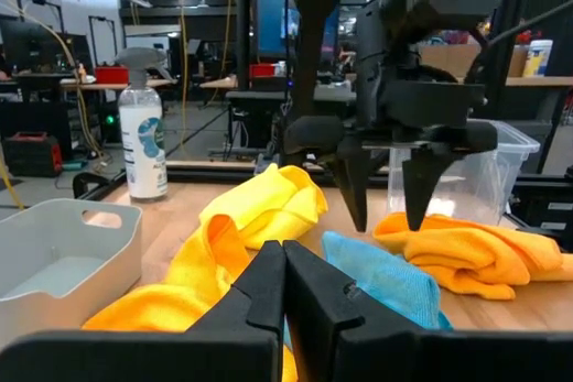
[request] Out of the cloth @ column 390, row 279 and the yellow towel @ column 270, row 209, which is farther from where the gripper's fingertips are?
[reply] The yellow towel
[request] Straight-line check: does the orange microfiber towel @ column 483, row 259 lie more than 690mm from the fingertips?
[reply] No
